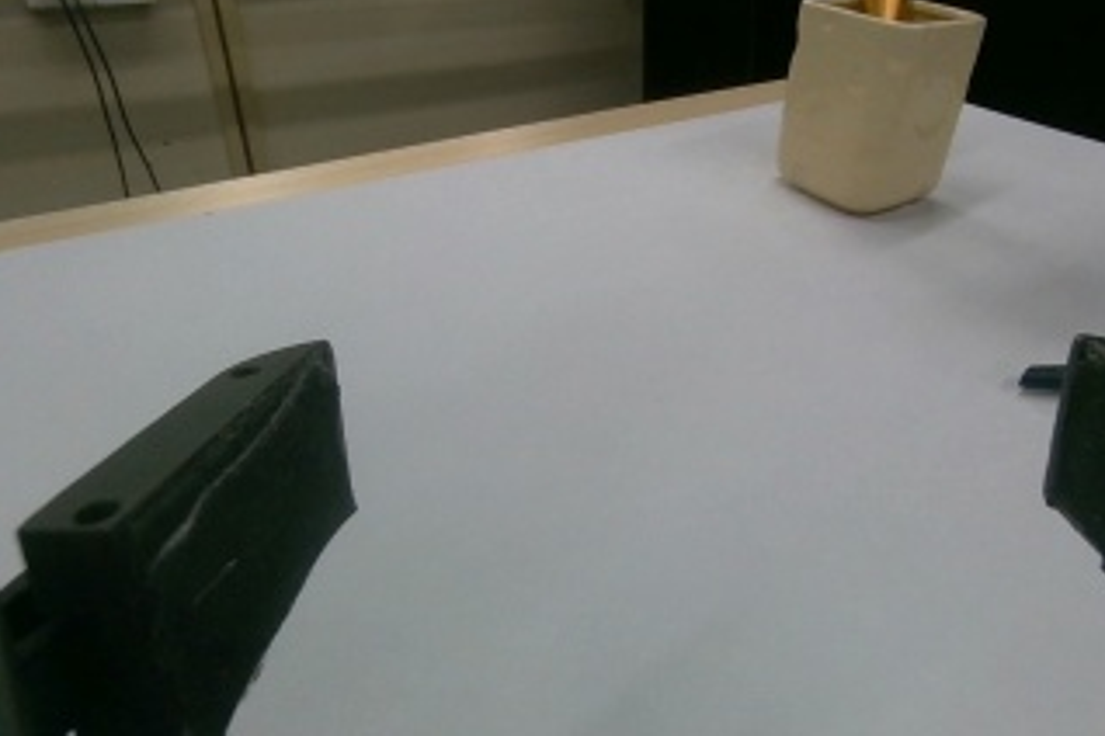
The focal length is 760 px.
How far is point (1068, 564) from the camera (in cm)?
22.8
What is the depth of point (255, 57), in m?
1.36
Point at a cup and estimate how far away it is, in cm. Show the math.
Pixel: (880, 102)
Edge pixels: (844, 211), (891, 22)
Apparent size = sqrt((891 - 844)**2 + (211 - 22)**2) = 195 px
True size ~ 10.4 cm
Depth = focal length * true size / apparent size = 760 * 10.4 / 195 = 40.5 cm
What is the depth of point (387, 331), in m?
0.31
